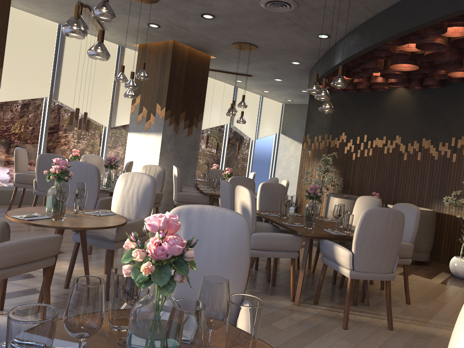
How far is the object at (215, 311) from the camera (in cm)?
107.5
